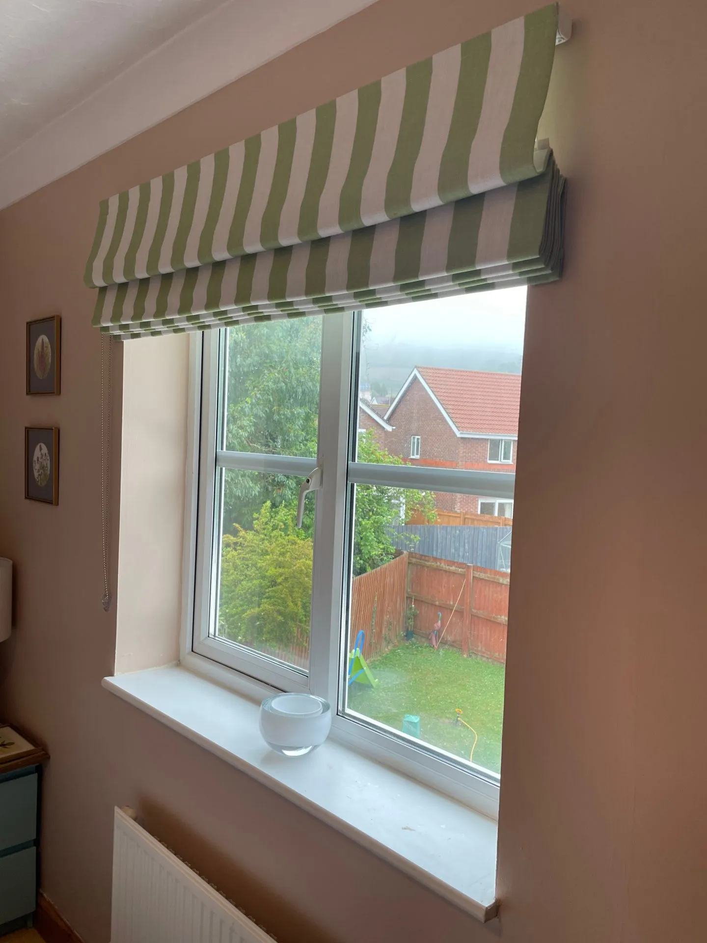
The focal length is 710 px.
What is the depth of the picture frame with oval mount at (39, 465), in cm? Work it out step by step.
Endpoints: (41, 427), (41, 503)
Actual size ≈ 23.8 cm
Apparent size = 503 - 427 = 76 px
Distance = focal length * actual size / apparent size = 710 * 23.8 / 76 = 222.3 cm
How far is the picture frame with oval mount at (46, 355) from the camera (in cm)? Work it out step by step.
Endpoints: (44, 317), (43, 395)
Actual size ≈ 23.9 cm
Apparent size = sqrt((44 - 43)^2 + (395 - 317)^2) = 78 px
Distance = focal length * actual size / apparent size = 710 * 23.9 / 78 = 217.6 cm
